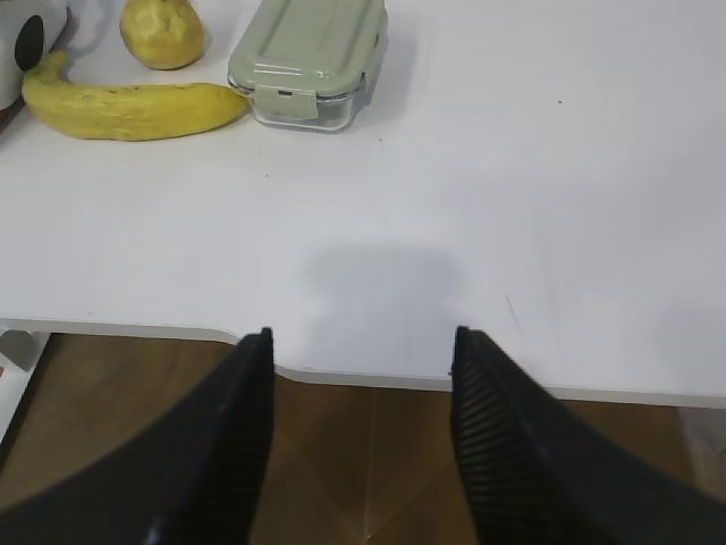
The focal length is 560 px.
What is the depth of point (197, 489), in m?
0.071
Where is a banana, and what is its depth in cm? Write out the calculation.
Pixel: (129, 112)
Endpoints: (23, 85), (217, 126)
Size in pixels = √((217 - 23)² + (126 - 85)²) = 198 px
Real size ≈ 15.4 cm
Depth = focal length × real size / size in pixels = 560 × 15.4 / 198 = 43.6 cm
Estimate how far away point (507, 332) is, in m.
0.344
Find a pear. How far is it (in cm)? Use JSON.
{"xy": [162, 31], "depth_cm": 46.4}
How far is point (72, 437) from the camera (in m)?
1.058
